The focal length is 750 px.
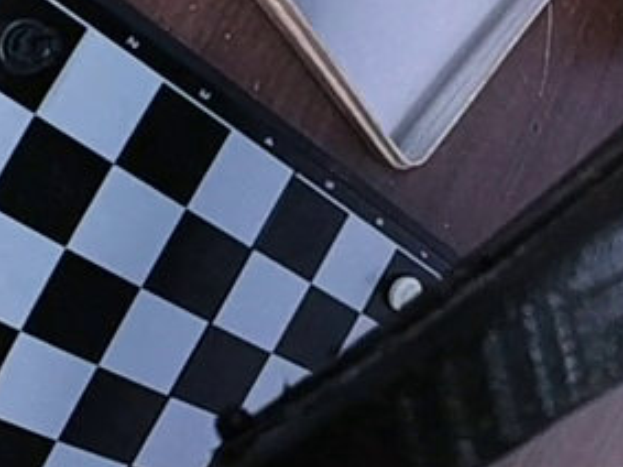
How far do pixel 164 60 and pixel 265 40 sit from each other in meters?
0.05

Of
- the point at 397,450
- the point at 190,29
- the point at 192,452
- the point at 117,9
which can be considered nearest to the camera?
the point at 397,450

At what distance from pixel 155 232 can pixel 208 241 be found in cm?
2.1

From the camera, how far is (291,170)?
0.909 ft

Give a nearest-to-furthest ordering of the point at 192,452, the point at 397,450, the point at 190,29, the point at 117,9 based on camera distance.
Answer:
the point at 397,450, the point at 117,9, the point at 190,29, the point at 192,452

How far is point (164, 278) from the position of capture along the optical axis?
25.7cm

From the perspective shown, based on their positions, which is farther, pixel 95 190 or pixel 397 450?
pixel 95 190

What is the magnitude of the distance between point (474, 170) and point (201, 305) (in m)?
0.16

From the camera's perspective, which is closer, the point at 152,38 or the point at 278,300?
the point at 152,38

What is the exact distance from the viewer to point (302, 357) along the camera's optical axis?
0.30 m

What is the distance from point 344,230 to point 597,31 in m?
0.21

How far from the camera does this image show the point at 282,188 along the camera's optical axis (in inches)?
10.89

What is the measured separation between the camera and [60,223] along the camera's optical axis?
231 mm

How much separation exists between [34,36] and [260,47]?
9.2 cm

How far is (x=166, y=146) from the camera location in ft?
0.81

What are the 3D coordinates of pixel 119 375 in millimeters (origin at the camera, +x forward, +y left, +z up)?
(256, 68, -50)

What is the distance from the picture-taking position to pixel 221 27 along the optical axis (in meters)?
0.26

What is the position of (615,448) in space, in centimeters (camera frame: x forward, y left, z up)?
(52.6, -23.2, -16.6)

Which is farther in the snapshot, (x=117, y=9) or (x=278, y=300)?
(x=278, y=300)

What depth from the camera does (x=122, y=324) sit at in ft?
0.83

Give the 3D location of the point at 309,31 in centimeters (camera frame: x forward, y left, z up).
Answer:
(26.9, 0.1, 7.4)

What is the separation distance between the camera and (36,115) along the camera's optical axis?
0.22 metres
